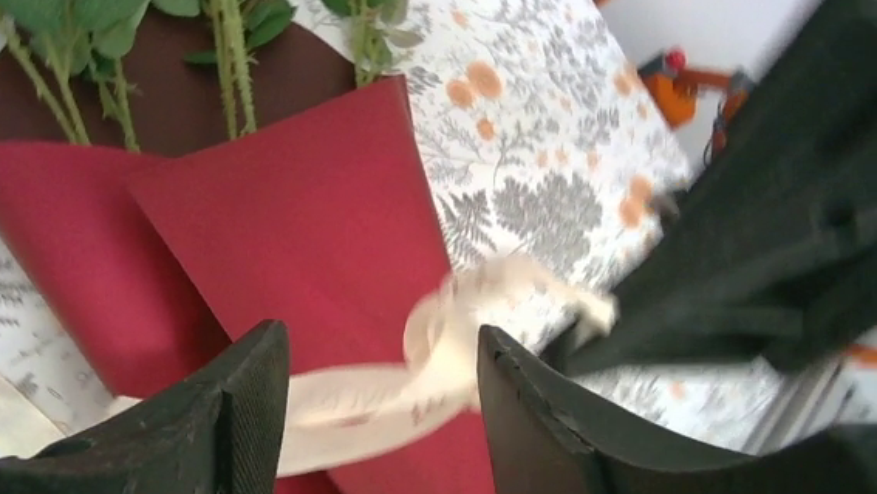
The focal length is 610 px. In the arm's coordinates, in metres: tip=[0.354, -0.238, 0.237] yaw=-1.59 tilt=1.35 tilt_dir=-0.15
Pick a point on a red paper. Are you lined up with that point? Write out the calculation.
Red paper: at (314, 211)
Going straight down, the gripper lands at: (182, 446)
Gap right in the picture ≈ 0.049 m
Gap up in the picture ≈ 0.136 m
Picture right, in the arm's axes = (cos(yaw), sin(yaw)) = (cos(-1.59), sin(-1.59)) = (-0.019, -1.000)
Picture up, in the arm's axes = (-sin(yaw), cos(yaw)) = (1.000, -0.019)
Move = gap right × picture right + gap up × picture up = 0.049 × (-0.019, -1.000) + 0.136 × (1.000, -0.019) = (0.135, -0.052) m
New position = tip + move = (0.354, -0.238) + (0.135, -0.052) = (0.489, -0.290) m
Length of the move = √(0.135² + (-0.052)²) = 0.145 m
Lined up (within 0.02 m)? 0.145 ≥ 0.02, so no
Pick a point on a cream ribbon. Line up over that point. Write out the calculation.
Cream ribbon: at (348, 412)
Going straight down, the gripper lands at: (182, 446)
Gap right in the picture ≈ 0.011 m
Gap up in the picture ≈ -0.011 m (as if seen from straight overhead; perspective puts the point's pixel above the landing spot)
Picture right, in the arm's axes = (cos(yaw), sin(yaw)) = (cos(-1.59), sin(-1.59)) = (-0.019, -1.000)
Picture up, in the arm's axes = (-sin(yaw), cos(yaw)) = (1.000, -0.019)
Move = gap right × picture right + gap up × picture up = 0.011 × (-0.019, -1.000) + (-0.011) × (1.000, -0.019) = (-0.011, -0.011) m
New position = tip + move = (0.354, -0.238) + (-0.011, -0.011) = (0.343, -0.249) m
Length of the move = √((-0.011)² + (-0.011)²) = 0.016 m
Lined up before moving (within 0.02 m)? 0.016 < 0.02, so yes
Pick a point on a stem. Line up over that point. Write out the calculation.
Stem: at (218, 41)
Going straight down, the gripper lands at: (182, 446)
Gap right in the picture ≈ -0.021 m (as if seen from straight overhead; perspective puts the point's pixel right of the landing spot)
Gap up in the picture ≈ 0.250 m
Picture right, in the arm's axes = (cos(yaw), sin(yaw)) = (cos(-1.59), sin(-1.59)) = (-0.019, -1.000)
Picture up, in the arm's axes = (-sin(yaw), cos(yaw)) = (1.000, -0.019)
Move = gap right × picture right + gap up × picture up = -0.021 × (-0.019, -1.000) + 0.250 × (1.000, -0.019) = (0.250, 0.016) m
New position = tip + move = (0.354, -0.238) + (0.250, 0.016) = (0.604, -0.222) m
Length of the move = √(0.250² + 0.016²) = 0.251 m
Lined up before moving (within 0.02 m)? 0.251 ≥ 0.02, so no
